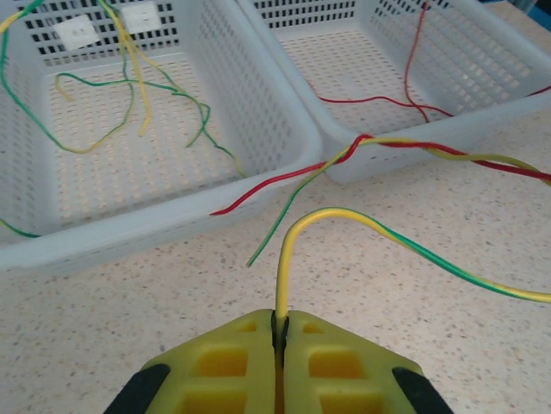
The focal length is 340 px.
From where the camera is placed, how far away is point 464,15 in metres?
0.386

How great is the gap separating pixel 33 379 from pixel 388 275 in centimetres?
29.1

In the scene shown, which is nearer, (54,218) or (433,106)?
(54,218)

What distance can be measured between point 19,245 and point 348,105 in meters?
0.362

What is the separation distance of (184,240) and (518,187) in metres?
0.366

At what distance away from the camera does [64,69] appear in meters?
0.409

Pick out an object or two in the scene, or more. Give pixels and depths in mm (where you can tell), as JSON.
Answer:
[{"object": "yellow-green cable", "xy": [372, 223]}, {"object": "red-and-yellow twist", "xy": [405, 143], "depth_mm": 257}]

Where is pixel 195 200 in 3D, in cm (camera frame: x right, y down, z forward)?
(-4.9, -0.4, 20.9)

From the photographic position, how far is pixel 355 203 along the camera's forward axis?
34.4 centimetres

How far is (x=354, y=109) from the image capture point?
417 mm

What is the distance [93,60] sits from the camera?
1.365 ft

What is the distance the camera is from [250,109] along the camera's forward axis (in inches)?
12.71

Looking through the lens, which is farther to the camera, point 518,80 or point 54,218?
point 518,80

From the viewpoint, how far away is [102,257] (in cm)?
26.8

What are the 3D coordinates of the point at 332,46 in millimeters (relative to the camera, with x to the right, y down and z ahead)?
(84, -235, 489)

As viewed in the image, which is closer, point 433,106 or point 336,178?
point 336,178

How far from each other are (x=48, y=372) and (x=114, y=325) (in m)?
0.051

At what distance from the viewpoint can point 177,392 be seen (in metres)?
0.057
